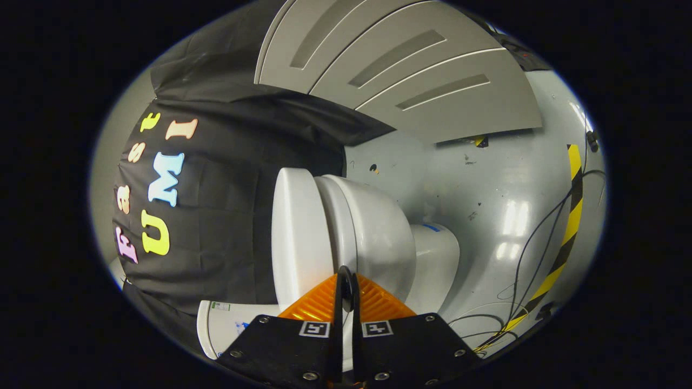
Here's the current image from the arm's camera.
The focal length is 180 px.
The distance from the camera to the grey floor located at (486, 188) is 34.7 centimeters.
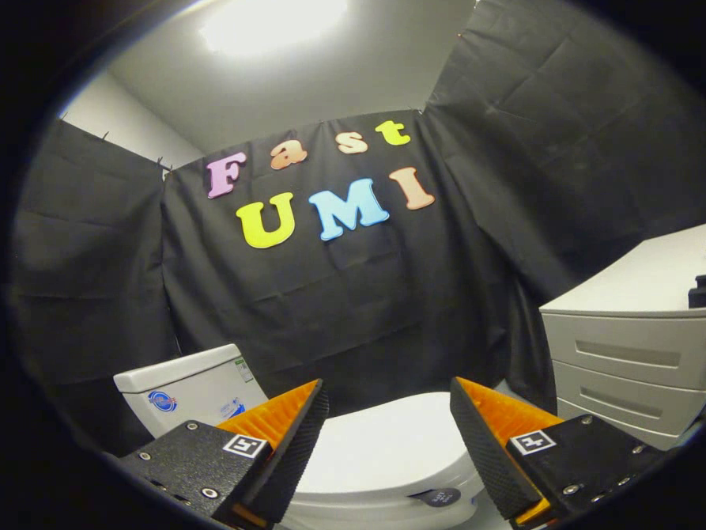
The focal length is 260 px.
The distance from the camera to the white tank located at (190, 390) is 34.5 centimeters.
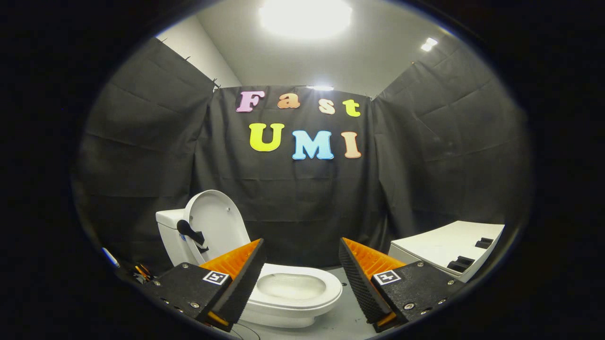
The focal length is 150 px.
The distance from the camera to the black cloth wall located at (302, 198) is 121.2 centimeters.
